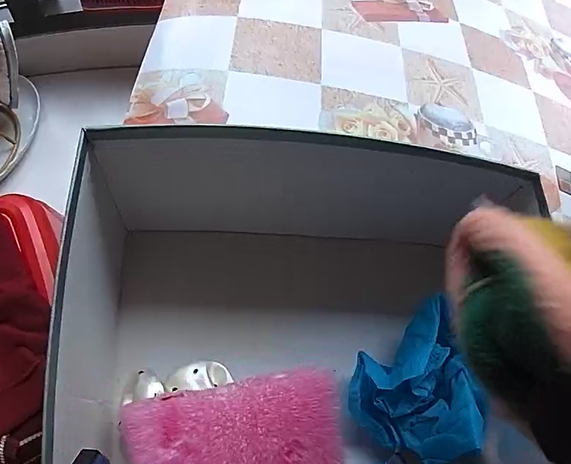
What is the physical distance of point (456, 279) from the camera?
0.09m

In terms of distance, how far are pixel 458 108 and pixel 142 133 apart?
0.26m

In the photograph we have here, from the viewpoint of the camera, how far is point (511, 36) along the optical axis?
39.1 cm

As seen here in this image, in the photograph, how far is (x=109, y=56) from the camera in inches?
37.49

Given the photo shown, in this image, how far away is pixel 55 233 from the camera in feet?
1.74

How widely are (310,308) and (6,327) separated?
1.283 feet

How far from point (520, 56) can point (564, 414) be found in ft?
1.39

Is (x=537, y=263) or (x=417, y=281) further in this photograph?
(x=417, y=281)

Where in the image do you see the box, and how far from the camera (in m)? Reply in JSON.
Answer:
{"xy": [84, 311], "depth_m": 0.166}

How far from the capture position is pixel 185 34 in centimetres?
32.3

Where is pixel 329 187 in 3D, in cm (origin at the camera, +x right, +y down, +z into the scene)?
(2.1, -2.2, 21.2)

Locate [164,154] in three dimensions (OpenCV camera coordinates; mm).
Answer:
(-50, -34, 183)

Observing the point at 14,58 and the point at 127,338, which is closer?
the point at 127,338

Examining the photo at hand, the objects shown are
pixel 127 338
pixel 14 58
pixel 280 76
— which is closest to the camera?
pixel 127 338

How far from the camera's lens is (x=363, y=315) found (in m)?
0.25

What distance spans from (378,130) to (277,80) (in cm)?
7.9

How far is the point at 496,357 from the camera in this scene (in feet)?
0.24

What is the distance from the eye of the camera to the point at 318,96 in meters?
0.31
